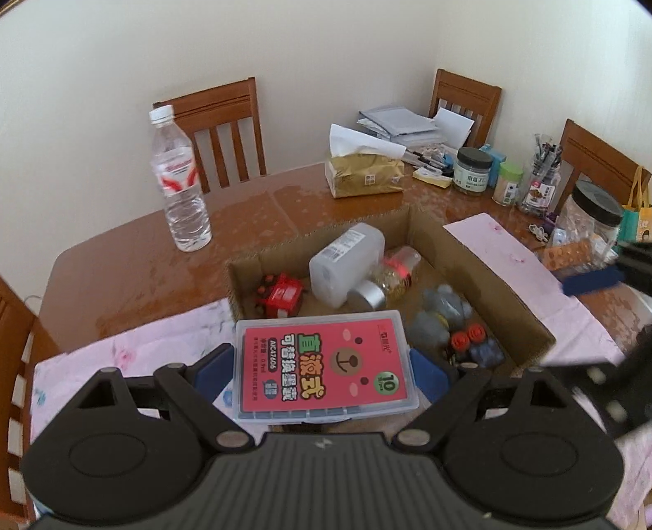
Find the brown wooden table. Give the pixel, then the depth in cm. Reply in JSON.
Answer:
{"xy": [120, 271], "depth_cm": 41.8}

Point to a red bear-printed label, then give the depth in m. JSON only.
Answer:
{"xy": [327, 368], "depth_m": 0.134}

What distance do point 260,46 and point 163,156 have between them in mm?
897

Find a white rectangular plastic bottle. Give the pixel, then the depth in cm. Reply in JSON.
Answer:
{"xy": [348, 262], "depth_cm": 31.1}

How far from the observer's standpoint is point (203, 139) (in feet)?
3.35

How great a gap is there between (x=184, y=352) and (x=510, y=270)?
0.44 m

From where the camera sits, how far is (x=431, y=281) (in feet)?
1.19

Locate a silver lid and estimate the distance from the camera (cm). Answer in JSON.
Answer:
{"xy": [367, 296], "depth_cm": 29.9}

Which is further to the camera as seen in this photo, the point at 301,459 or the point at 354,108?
the point at 354,108

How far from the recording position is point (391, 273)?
317 millimetres

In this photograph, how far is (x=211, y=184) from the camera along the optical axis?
1.14 meters

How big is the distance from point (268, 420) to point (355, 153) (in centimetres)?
47.8

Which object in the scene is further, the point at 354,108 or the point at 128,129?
the point at 354,108

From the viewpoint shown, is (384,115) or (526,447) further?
(384,115)

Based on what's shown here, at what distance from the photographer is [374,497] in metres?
0.04

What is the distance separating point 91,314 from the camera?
1.155 ft

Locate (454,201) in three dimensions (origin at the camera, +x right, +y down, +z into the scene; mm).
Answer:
(237, -118, 527)

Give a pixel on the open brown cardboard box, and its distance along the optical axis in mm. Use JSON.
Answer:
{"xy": [472, 262], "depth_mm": 310}

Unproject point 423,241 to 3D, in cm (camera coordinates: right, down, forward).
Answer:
(12.6, -3.2, 38.5)

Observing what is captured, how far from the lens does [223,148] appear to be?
3.548 feet

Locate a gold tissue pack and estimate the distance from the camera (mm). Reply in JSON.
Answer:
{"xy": [364, 174], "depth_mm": 510}

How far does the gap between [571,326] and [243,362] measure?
409mm

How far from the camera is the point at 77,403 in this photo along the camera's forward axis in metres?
0.06
